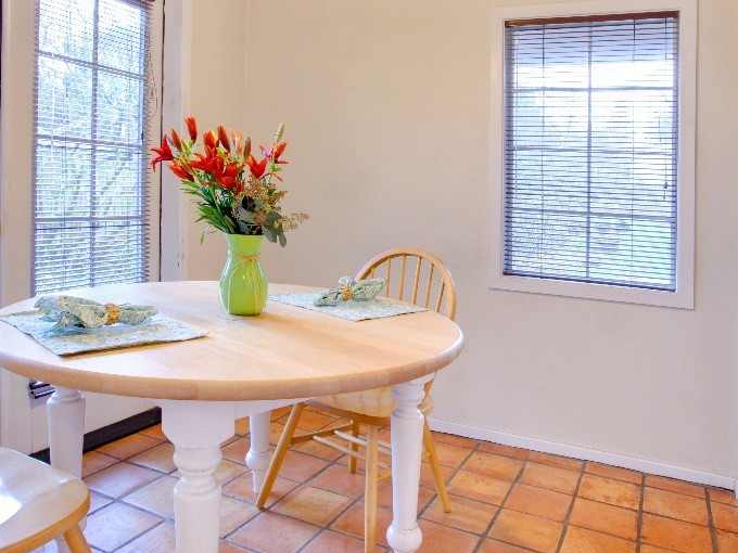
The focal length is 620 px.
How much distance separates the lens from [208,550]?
4.17 feet

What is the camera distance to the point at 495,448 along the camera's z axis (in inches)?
115

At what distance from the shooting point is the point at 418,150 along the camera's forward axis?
3022 mm

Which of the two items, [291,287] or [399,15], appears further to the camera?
[399,15]

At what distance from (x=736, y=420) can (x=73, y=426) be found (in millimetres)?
2441

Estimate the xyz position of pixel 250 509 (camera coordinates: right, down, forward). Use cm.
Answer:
(-42, 81, 226)

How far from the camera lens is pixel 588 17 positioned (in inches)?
105

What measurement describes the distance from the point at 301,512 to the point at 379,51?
2134 mm

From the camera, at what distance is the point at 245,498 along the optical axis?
2337 millimetres

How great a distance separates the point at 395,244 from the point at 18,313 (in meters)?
1.84

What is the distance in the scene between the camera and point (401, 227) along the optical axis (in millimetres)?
3093

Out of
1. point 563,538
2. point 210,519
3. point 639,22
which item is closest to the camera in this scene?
point 210,519

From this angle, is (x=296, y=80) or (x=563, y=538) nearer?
(x=563, y=538)

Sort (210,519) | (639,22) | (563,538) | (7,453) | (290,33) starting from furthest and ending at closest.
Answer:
(290,33) > (639,22) > (563,538) > (7,453) > (210,519)

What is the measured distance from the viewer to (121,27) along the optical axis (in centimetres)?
270

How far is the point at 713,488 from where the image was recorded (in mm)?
2620

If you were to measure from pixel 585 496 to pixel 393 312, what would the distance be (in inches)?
49.7

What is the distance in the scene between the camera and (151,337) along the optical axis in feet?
4.62

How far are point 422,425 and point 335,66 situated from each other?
2.05 m

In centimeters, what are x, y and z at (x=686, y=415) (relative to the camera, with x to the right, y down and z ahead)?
(132, 57, 267)

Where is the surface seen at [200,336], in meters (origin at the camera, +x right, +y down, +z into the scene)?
(-0.39, 0.14, 1.45)

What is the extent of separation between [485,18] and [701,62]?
3.07ft
